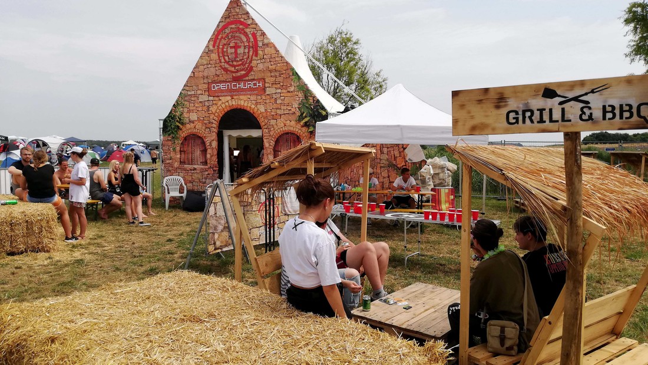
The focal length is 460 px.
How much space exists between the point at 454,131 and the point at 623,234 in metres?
1.18

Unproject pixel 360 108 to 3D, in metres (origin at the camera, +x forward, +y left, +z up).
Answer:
(9.38, -0.75, 1.53)

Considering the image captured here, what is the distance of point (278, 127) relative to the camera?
13.2 m

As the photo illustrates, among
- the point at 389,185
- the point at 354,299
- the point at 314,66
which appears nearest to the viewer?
the point at 354,299

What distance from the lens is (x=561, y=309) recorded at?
2.64 m

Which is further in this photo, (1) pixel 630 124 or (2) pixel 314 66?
(2) pixel 314 66

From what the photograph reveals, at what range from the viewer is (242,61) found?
13.5 m

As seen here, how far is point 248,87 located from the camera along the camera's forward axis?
44.4ft

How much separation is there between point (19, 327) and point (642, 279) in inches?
169

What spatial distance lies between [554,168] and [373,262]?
1883mm

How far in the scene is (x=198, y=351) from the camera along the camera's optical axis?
241cm

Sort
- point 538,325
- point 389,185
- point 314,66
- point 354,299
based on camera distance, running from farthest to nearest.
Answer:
1. point 314,66
2. point 389,185
3. point 354,299
4. point 538,325

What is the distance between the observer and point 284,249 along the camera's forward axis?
330 cm

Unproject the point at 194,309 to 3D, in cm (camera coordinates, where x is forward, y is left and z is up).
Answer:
(307, 87, -85)

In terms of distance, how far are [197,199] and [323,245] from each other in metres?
10.7

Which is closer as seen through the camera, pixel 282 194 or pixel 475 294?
pixel 475 294

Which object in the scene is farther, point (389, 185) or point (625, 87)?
point (389, 185)

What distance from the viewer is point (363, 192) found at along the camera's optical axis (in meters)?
5.13

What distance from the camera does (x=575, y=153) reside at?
244 centimetres

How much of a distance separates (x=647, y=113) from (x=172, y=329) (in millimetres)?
2800

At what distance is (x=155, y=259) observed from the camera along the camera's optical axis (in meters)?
7.55

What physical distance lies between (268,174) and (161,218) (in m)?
8.45

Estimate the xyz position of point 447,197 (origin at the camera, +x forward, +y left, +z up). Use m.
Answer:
(9.32, -2.53, -0.31)
